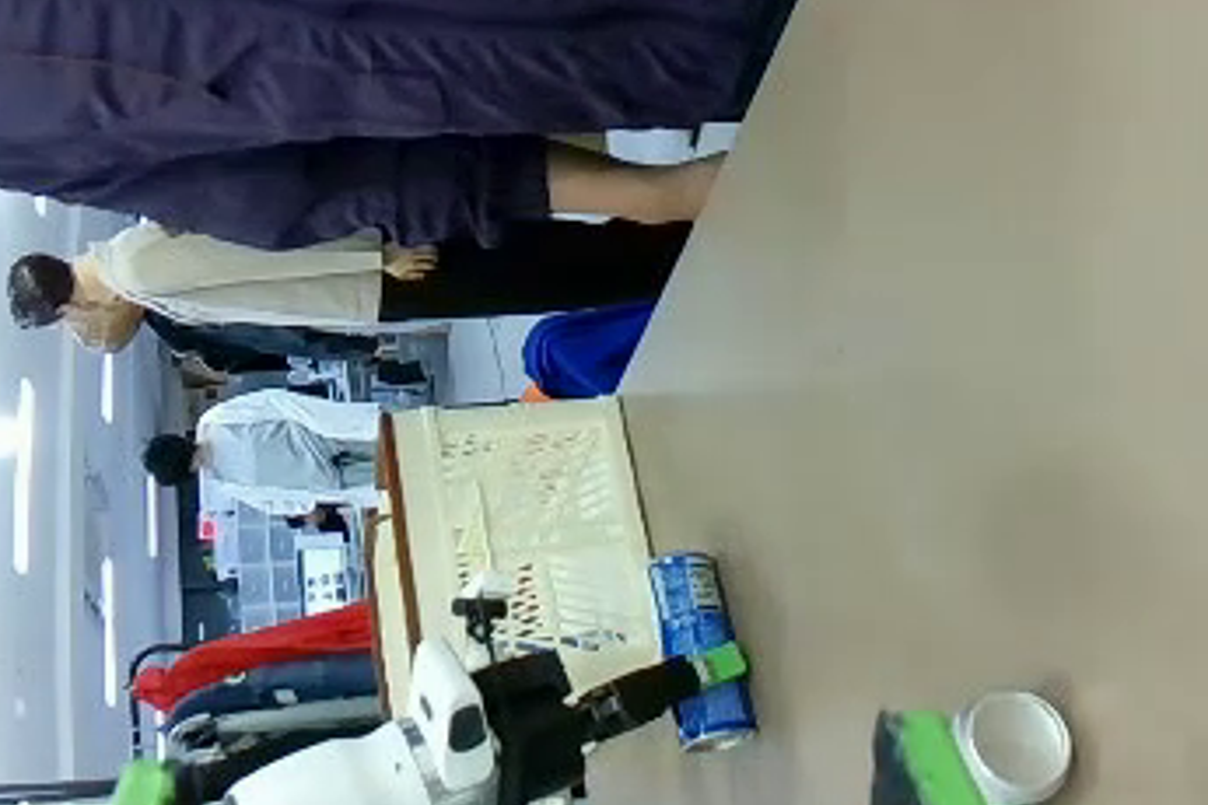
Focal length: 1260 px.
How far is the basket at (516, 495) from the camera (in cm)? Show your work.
Actual size ≈ 20.3 cm
Opposite edges: (399, 557), (647, 541)
Apparent size = √((647 − 399)² + (557 − 541)²) = 249 px
Distance = focal length × actual size / apparent size = 1260 × 20.3 / 249 = 102.7 cm
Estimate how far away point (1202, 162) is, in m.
0.383
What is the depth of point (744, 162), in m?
0.776
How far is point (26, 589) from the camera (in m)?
6.155
